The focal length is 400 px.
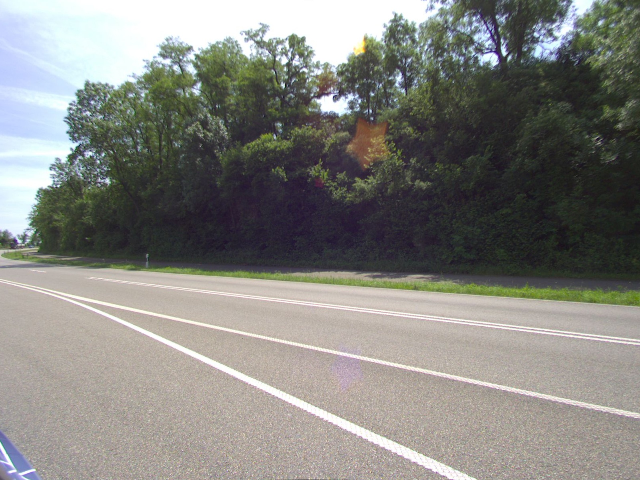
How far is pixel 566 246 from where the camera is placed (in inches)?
708

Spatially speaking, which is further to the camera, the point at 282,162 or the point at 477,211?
the point at 282,162

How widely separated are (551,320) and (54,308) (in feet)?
39.3

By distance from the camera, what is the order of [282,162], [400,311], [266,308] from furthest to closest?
[282,162] > [266,308] > [400,311]

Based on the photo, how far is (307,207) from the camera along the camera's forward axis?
27.1 metres

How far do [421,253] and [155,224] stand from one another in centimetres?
2892

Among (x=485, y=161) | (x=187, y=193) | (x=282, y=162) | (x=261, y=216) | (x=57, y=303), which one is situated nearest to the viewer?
(x=57, y=303)

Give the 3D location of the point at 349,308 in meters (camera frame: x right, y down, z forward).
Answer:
(0.73, 1.65, 9.93)

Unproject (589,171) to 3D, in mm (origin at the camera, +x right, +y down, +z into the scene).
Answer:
(11126, -2770, 16740)

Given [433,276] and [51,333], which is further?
[433,276]

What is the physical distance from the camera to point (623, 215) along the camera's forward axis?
1880 cm

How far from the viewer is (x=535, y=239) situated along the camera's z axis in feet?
57.8

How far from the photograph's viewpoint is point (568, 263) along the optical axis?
1667cm

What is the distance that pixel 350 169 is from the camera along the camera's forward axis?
89.0 ft

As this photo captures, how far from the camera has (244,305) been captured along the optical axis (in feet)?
35.1

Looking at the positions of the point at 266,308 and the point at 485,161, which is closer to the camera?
the point at 266,308

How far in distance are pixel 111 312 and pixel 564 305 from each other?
1120 cm

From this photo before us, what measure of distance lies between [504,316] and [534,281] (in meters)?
9.57

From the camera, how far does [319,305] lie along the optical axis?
10360 millimetres

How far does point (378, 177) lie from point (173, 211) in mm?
20877

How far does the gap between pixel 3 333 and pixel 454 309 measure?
930 cm

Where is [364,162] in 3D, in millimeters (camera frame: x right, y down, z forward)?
(2863, -4877, 25803)

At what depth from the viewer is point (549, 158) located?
16658mm
